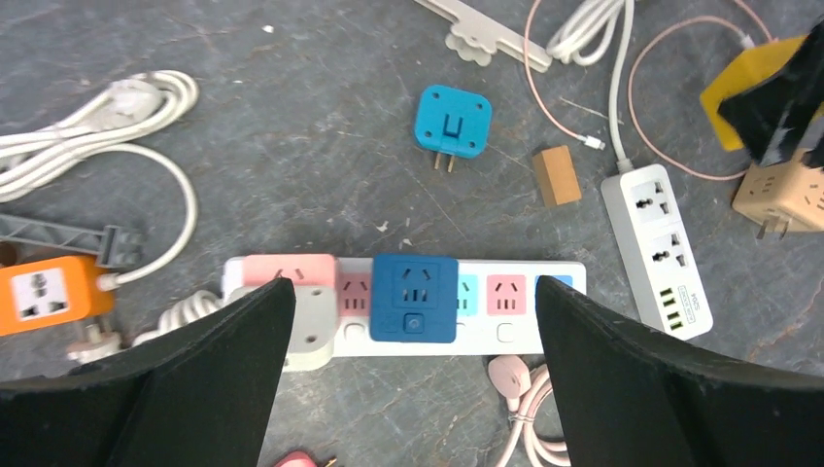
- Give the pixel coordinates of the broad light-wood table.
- No broad light-wood table in view.
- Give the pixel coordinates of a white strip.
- column 656, row 248
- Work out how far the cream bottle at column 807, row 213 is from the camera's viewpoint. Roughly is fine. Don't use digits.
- Not found.
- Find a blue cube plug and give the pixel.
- column 415, row 316
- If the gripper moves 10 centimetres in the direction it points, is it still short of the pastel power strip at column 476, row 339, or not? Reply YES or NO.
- NO.
